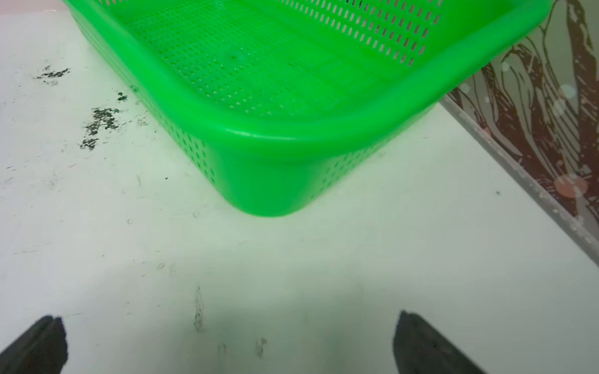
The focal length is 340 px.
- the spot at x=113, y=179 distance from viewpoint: 0.208 m.
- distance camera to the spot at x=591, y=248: 0.306 m.
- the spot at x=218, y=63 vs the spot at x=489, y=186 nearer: The spot at x=489, y=186.
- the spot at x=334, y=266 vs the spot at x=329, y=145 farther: The spot at x=334, y=266.
